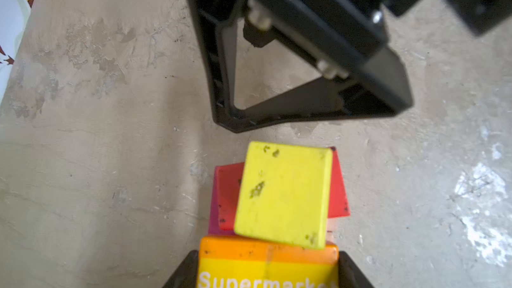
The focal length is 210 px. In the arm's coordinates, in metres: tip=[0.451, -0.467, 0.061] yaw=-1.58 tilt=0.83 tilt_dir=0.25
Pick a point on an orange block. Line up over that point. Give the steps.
Orange block: pixel (263, 282)
Going straight down, the gripper lands at: (265, 266)
Gap right in the image ≈ 0.001 m
Gap up in the image ≈ -0.004 m
Image right, in the arm's axes = (cos(yaw), sin(yaw)) = (cos(-1.58), sin(-1.58)) = (-0.009, -1.000)
Image up, in the arm's axes = (-sin(yaw), cos(yaw)) = (1.000, -0.009)
Move = gap right · image right + gap up · image up = 0.001 · (-0.009, -1.000) + (-0.004) · (1.000, -0.009) = (-0.004, -0.001) m
New position = tip + move = (0.451, -0.467) + (-0.004, -0.001) = (0.447, -0.468) m
Distance to move = √((-0.004)² + (-0.001)²) = 0.004 m
Already lined up (within 0.02 m)? 0.004 < 0.02, so yes
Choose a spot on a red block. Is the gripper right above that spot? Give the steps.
Red block: pixel (225, 187)
Going straight down, the gripper lands at: (265, 266)
Gap right in the image ≈ -0.019 m
Gap up in the image ≈ 0.033 m
Image right, in the arm's axes = (cos(yaw), sin(yaw)) = (cos(-1.58), sin(-1.58)) = (-0.009, -1.000)
Image up, in the arm's axes = (-sin(yaw), cos(yaw)) = (1.000, -0.009)
Move = gap right · image right + gap up · image up = -0.019 · (-0.009, -1.000) + 0.033 · (1.000, -0.009) = (0.033, 0.019) m
New position = tip + move = (0.451, -0.467) + (0.033, 0.019) = (0.484, -0.448) m
Distance to move = √(0.033² + 0.019²) = 0.038 m
Lined up (within 0.02 m)? 0.038 ≥ 0.02, so no
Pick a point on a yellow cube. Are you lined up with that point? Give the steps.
Yellow cube: pixel (284, 194)
Going straight down, the gripper lands at: (265, 266)
Gap right in the image ≈ 0.016 m
Gap up in the image ≈ 0.025 m
Image right, in the arm's axes = (cos(yaw), sin(yaw)) = (cos(-1.58), sin(-1.58)) = (-0.009, -1.000)
Image up, in the arm's axes = (-sin(yaw), cos(yaw)) = (1.000, -0.009)
Move = gap right · image right + gap up · image up = 0.016 · (-0.009, -1.000) + 0.025 · (1.000, -0.009) = (0.025, -0.016) m
New position = tip + move = (0.451, -0.467) + (0.025, -0.016) = (0.476, -0.483) m
Distance to move = √(0.025² + (-0.016)²) = 0.030 m
Lined up (within 0.02 m)? 0.030 ≥ 0.02, so no
